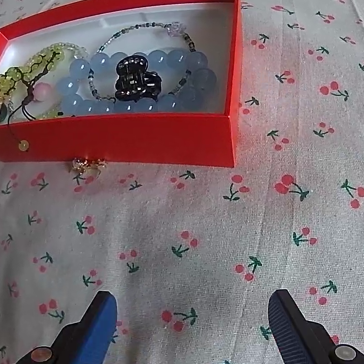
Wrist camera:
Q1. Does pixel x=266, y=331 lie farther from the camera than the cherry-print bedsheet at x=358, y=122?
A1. No.

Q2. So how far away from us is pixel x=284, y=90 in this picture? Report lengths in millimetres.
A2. 170 millimetres.

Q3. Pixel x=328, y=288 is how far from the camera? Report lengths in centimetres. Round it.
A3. 13 centimetres.

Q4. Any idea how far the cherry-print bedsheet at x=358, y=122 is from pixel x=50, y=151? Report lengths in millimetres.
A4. 187 millimetres.

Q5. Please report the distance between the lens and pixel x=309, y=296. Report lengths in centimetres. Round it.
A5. 13 centimetres.

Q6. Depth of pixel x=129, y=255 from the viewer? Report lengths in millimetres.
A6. 151 millimetres.

